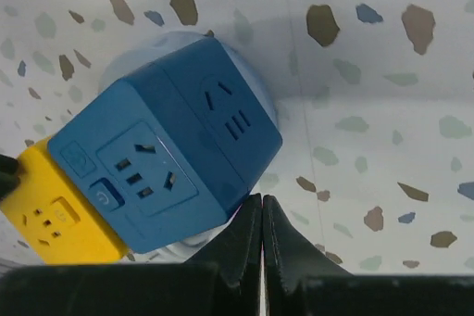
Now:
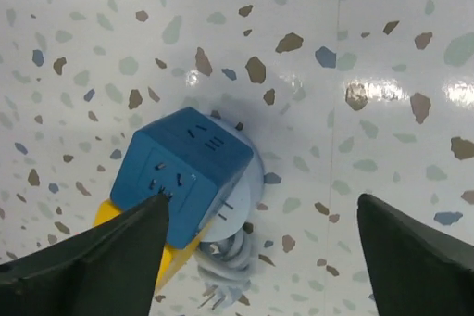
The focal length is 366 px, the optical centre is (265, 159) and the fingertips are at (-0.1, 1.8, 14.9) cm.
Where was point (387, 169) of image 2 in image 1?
[382, 126]
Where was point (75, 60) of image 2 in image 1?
out of view
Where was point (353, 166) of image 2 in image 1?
[335, 126]
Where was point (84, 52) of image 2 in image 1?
out of view
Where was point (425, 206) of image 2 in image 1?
[443, 175]
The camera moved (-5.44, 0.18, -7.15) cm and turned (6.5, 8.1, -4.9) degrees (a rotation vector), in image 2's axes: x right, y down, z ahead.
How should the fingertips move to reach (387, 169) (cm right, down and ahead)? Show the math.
Same point in image 1: (382, 126)
Lens distortion: small
Corrected for the turn = (382, 126) rotated by (-6.5, -8.1, 4.9) degrees = (327, 176)
Parallax in x = 327 - 387 = -60 px
Pixels from centre = 327 - 265 = 62 px
Depth = (focal length * move right - pixels from centre * move ahead) / parallax = (366 * (-5.44) - 62 * (-7.15)) / (-60) = (-1991.04 - (-443.3)) / (-60) = -1547.74 / (-60) = 25.8 cm
Right of the camera = (x - centre x) * depth / focal length = (387 - 265) * 25.8 / 366 = 8.6 cm
Down from the camera = (y - centre y) * depth / focal length = (169 - 159) * 25.8 / 366 = 0.7 cm
Offset = (right, down, depth) - fingertips = (8.6, 0.7, 25.8) - (-0.1, 1.8, 14.9) = (8.7, -1.1, 10.9) cm
Would the fingertips close on that exact spot? no
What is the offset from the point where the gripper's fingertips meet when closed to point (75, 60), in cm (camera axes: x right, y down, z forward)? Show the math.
Same point in image 1: out of view, so can't triangulate
Depth by eye ~ 29.8 cm
Right of the camera ~ -15.7 cm
Down from the camera ~ -8.1 cm
Offset = (right, down, depth) - fingertips = (-15.7, -8.1, 29.8) - (-0.1, 1.8, 14.9) = (-15.6, -9.9, 14.9) cm
Would the fingertips close on that exact spot? no
